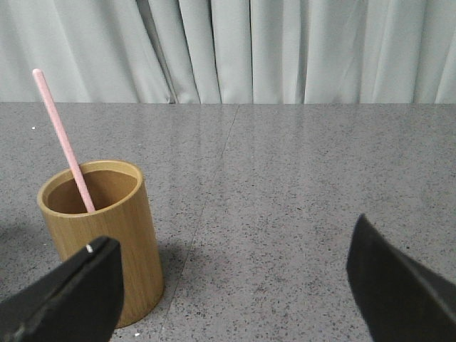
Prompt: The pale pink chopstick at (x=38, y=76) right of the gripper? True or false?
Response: false

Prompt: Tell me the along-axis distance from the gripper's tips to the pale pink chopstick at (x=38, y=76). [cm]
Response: approximately 20.5 cm

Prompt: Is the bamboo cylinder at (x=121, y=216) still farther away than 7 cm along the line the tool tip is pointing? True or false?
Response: true

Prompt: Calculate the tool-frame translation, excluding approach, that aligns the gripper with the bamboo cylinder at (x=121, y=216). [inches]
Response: left 3.3 in / down 2.4 in

